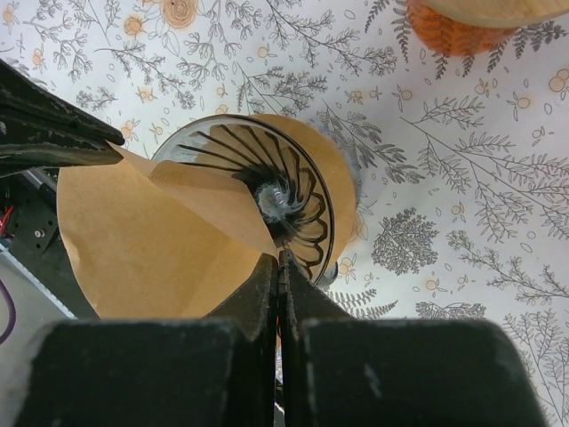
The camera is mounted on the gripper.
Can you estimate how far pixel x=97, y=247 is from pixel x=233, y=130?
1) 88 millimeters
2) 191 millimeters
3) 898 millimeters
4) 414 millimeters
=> 1
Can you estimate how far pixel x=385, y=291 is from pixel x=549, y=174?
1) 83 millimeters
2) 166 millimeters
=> 2
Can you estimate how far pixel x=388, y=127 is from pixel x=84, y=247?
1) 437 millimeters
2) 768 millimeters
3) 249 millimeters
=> 3
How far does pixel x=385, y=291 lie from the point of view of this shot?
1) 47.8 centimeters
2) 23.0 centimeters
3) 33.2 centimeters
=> 3
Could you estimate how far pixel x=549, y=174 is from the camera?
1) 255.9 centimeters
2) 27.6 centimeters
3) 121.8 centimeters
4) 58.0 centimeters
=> 2
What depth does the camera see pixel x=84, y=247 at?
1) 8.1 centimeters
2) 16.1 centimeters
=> 2
